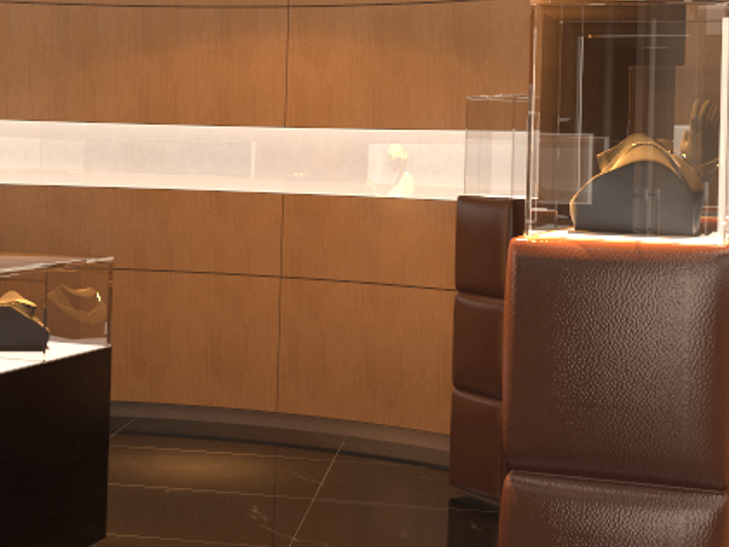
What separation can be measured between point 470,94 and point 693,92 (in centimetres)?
569

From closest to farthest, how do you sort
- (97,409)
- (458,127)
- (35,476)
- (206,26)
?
(35,476)
(97,409)
(458,127)
(206,26)

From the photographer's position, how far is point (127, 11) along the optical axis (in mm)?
9494

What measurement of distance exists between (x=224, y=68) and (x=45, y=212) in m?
1.44

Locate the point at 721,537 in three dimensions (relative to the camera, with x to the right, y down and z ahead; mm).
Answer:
(698, 517, 3213)

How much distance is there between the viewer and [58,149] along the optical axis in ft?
31.2

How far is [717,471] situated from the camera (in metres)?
3.21

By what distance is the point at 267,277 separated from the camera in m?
9.50

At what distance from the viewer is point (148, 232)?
9.59m

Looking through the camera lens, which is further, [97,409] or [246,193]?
[246,193]

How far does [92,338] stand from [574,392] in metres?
3.33

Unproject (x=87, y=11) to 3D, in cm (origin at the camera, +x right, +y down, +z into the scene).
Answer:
(-174, -165, 947)

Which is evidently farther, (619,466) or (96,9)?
(96,9)

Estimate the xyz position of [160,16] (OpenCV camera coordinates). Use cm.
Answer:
(-128, -161, 949)

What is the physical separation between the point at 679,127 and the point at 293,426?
6.57 meters

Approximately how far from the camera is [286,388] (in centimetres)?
951

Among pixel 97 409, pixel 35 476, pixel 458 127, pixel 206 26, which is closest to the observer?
pixel 35 476

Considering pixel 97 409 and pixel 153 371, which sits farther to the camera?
pixel 153 371

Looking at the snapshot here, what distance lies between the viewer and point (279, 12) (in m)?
9.38

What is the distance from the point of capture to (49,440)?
19.3 ft

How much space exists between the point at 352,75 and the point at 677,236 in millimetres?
6159

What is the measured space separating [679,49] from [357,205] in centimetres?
611

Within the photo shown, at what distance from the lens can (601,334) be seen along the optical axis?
323 cm
